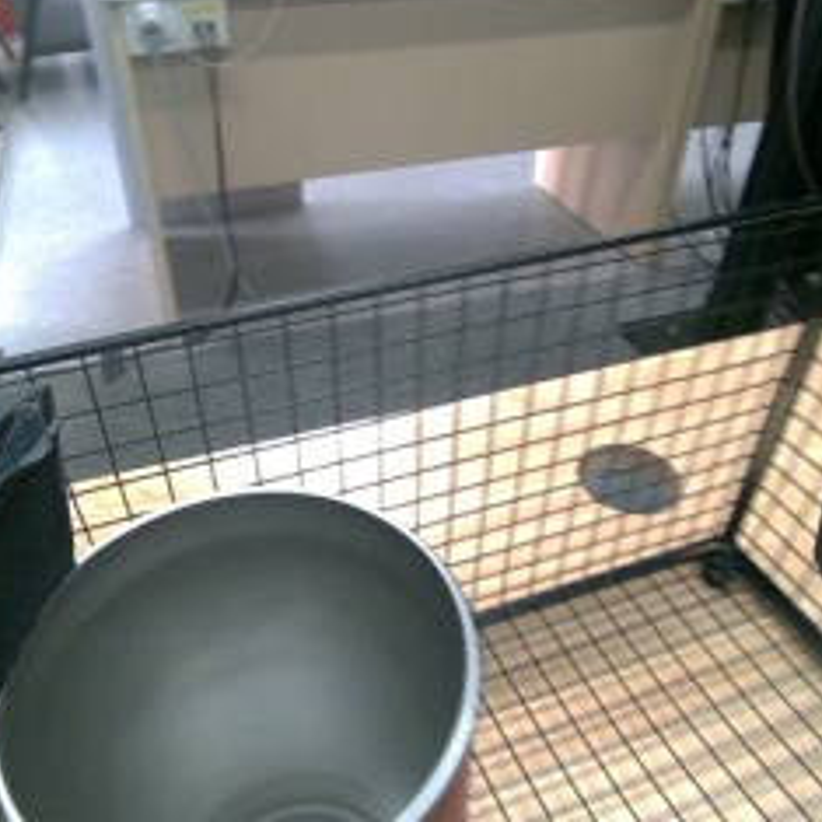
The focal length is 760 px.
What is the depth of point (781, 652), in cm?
29.0
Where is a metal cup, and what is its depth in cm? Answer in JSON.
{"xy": [236, 666], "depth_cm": 17.8}
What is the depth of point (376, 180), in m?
2.353
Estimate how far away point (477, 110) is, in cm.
154.9
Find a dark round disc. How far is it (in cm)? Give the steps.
Pixel: (631, 477)
Opposite edges: (578, 479), (680, 479)
Span in pixels = 680 - 578 = 102 px
True span ≈ 5.0 cm
Depth = focal length × true span / span in pixels = 760 × 5.0 / 102 = 37.3 cm
